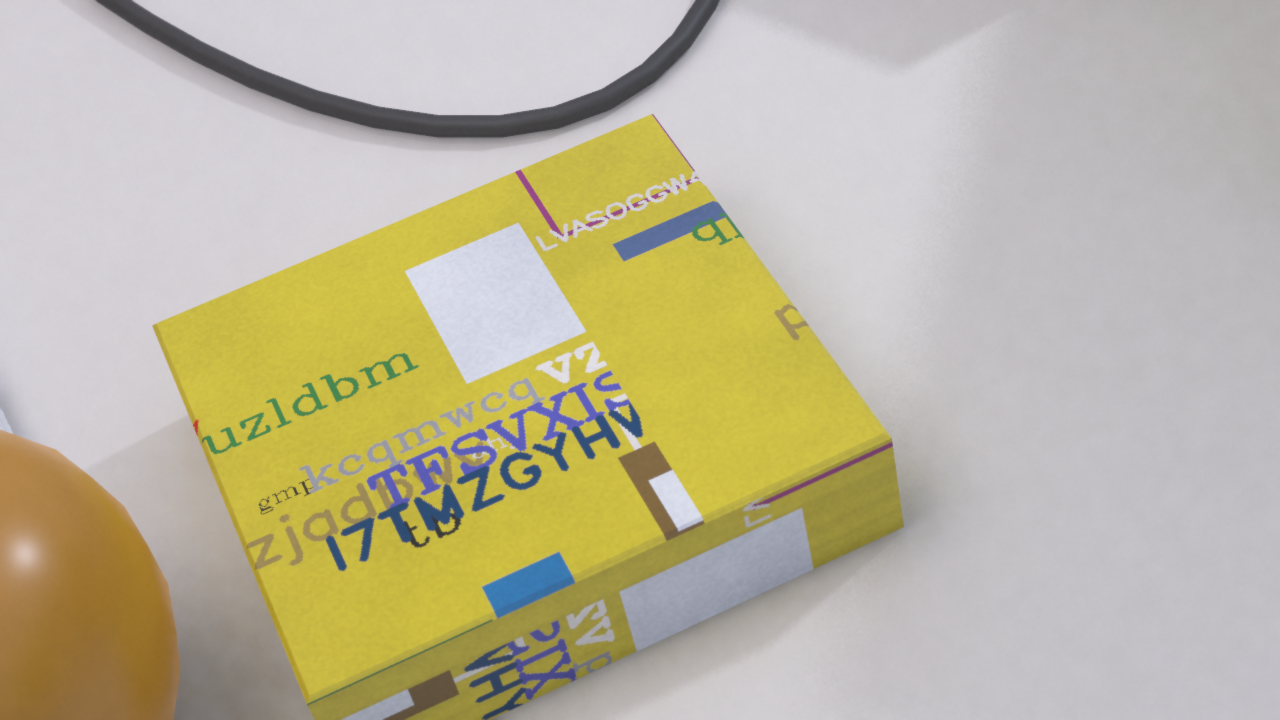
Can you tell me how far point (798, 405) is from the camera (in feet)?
1.061

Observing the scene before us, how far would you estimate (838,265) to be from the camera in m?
0.373

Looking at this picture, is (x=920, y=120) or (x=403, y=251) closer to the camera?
(x=403, y=251)

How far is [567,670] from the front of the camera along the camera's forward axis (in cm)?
32.1

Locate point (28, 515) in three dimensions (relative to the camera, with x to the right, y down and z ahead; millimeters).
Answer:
(-78, 20, 287)

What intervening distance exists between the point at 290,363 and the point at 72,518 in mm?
62

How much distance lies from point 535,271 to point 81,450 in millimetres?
85

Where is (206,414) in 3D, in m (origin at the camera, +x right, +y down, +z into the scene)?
(-0.066, 0.008, 0.343)

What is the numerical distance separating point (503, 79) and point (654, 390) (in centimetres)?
11.1

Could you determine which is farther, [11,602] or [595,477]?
[595,477]

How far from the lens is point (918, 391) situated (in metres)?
0.351

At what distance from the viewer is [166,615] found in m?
0.304

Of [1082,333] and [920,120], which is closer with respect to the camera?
[1082,333]

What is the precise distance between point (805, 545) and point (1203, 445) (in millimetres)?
62

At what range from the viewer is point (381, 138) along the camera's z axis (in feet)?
1.364

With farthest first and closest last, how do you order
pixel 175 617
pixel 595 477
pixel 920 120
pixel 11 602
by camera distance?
pixel 920 120, pixel 175 617, pixel 595 477, pixel 11 602

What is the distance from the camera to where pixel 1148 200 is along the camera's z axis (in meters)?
0.371

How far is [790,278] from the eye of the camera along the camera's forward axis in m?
0.372

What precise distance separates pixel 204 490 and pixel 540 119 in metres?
0.094

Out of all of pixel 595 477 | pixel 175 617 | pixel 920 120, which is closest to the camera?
pixel 595 477

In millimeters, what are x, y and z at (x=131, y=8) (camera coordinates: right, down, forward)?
(-102, -71, 451)

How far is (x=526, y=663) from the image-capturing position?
31.6 centimetres

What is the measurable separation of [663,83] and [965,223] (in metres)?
0.069
